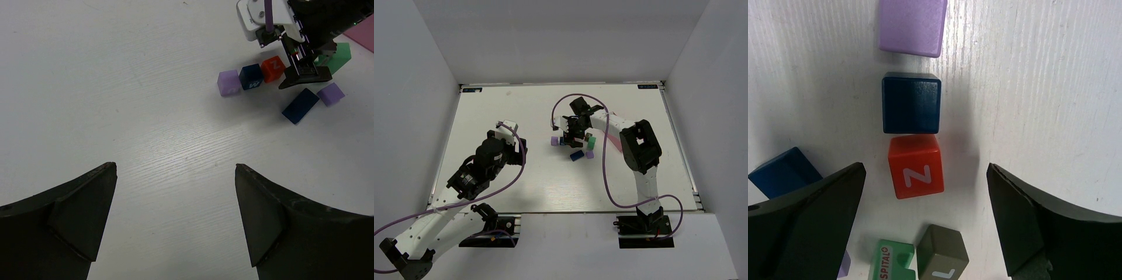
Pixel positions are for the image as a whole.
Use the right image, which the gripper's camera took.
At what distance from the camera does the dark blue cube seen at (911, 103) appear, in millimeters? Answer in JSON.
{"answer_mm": 117}
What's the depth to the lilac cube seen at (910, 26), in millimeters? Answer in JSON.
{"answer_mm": 103}
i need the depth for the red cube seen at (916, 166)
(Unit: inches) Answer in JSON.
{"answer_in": 5.1}
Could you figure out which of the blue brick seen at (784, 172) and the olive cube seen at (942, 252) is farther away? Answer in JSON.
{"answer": "olive cube"}
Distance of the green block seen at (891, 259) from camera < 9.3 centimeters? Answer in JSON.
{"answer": false}
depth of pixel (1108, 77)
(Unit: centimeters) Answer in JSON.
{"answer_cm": 15.7}
